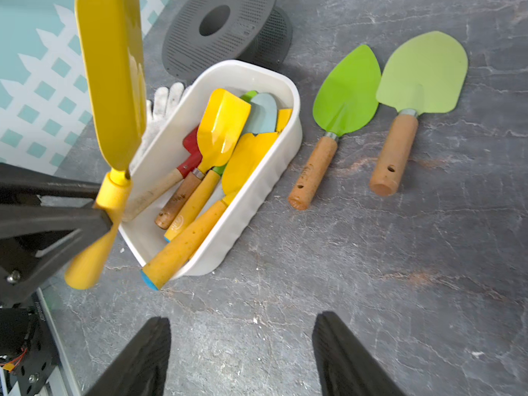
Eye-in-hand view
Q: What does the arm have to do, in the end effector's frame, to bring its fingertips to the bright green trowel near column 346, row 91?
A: 4.8 in right, 2.0 in up and 10.2 in forward
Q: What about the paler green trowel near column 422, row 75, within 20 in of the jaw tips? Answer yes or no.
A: Yes
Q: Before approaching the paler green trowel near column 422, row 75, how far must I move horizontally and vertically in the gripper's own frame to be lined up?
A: 7.4 in right and 2.7 in up
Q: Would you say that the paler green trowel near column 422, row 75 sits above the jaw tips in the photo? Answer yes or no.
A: Yes
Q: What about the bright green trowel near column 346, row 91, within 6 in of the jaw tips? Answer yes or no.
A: No
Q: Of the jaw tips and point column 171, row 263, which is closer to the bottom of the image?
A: The jaw tips
